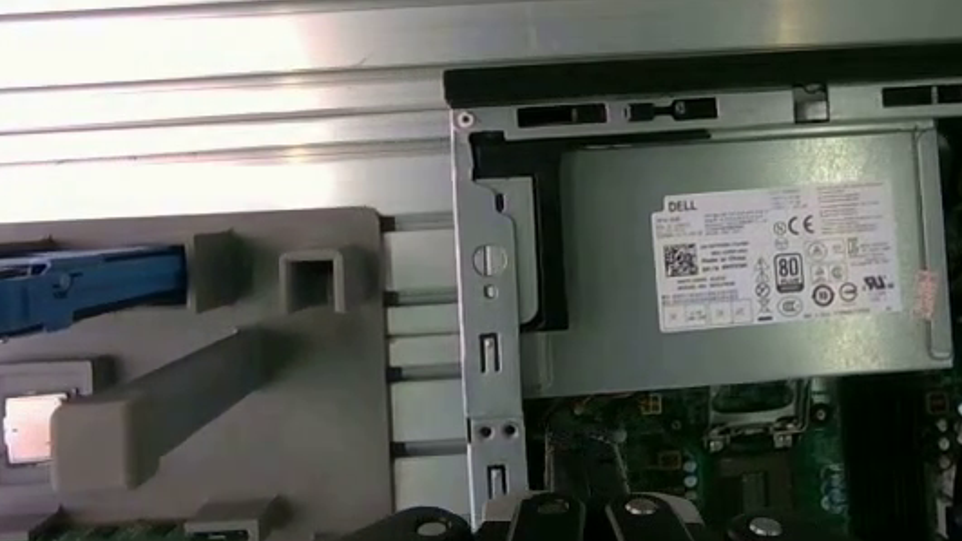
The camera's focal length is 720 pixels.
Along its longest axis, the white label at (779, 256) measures 76 mm.
